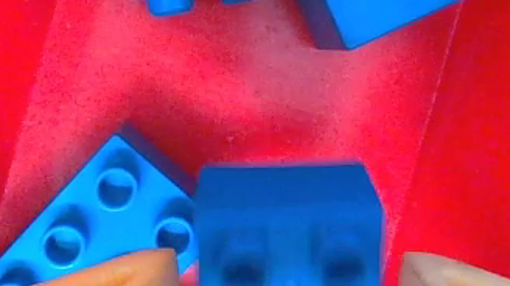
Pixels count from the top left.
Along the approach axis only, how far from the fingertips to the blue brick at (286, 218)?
7 millimetres along the approach axis.

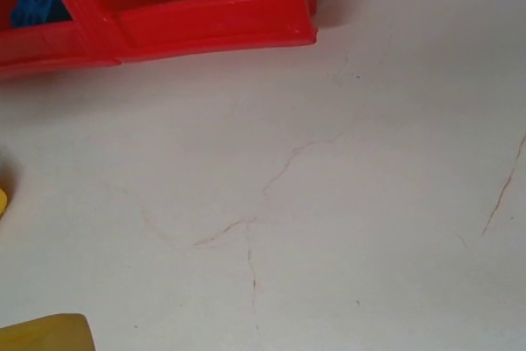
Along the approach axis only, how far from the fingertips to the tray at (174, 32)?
173 millimetres along the approach axis.

